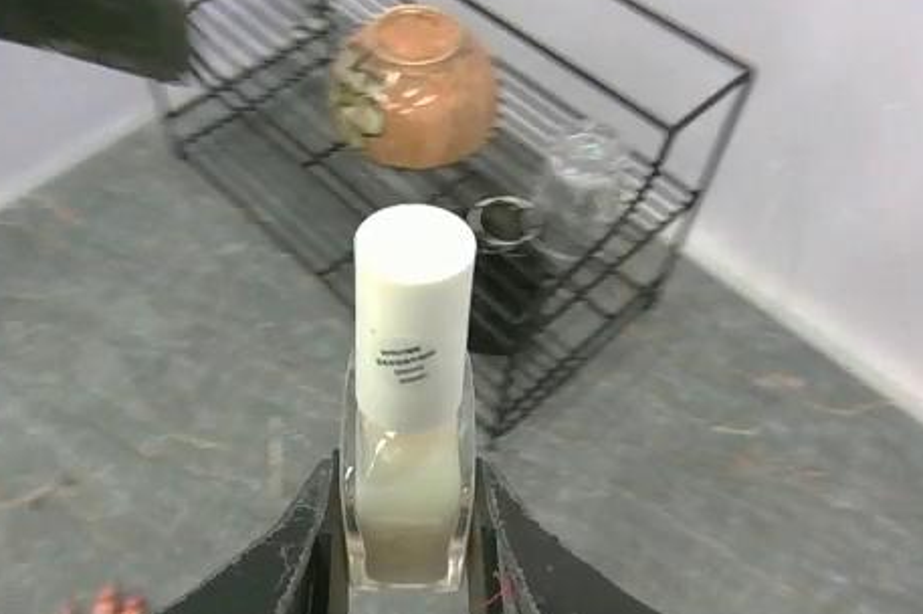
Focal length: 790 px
**Question:** I need the width of the orange round jar. Give it in mm. Roughly is fine.
**Answer:** ~117 millimeters

**Question:** Which one is more distant from the lens: the white cap or the orange round jar?
**Answer:** the orange round jar

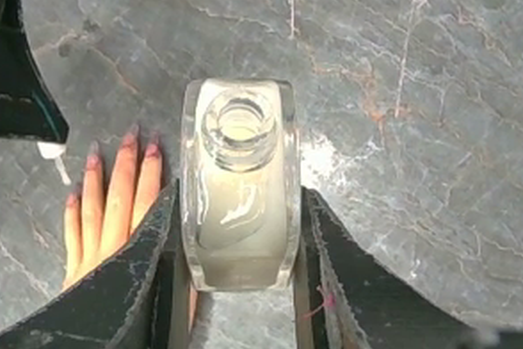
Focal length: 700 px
**Question:** I need the width of the bottle at [241, 186]. Give it in mm. Roughly is fine.
**Answer:** ~22 millimeters

